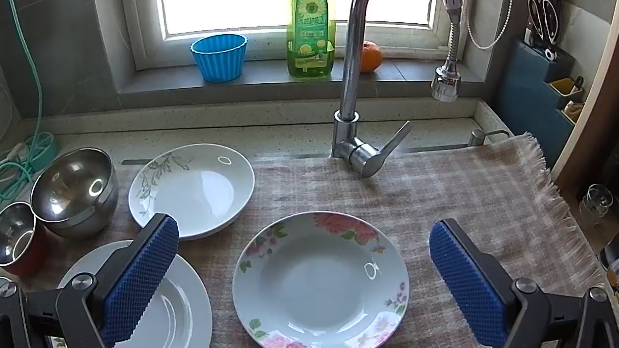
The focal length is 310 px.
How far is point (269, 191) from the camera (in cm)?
42.7
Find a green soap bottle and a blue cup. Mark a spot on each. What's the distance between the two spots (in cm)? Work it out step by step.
Green soap bottle: pixel (308, 17), depth ≈ 51.3 cm
Blue cup: pixel (219, 56), depth ≈ 53.5 cm
Gap in the image plane ≈ 17.5 cm
Depth gap = 53.5 - 51.3 = 2.2 cm
Straight-line distance = √(gap in the image plane² + depth gap²) = √(17.5² + 2.2²) = 17.6 cm
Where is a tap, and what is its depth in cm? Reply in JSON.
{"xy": [345, 132], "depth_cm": 45.3}
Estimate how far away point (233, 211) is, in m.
0.380
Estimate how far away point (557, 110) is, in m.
0.406
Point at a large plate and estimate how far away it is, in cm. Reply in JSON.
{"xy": [162, 319], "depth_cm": 25.6}
